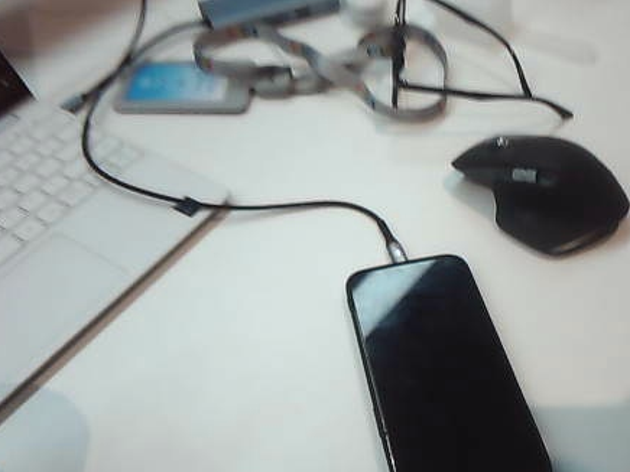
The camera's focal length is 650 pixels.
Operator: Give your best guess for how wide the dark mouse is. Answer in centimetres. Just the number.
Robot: 7.7
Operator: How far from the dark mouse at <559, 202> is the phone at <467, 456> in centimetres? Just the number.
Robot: 18.0
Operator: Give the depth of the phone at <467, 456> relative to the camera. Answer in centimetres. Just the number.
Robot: 34.3
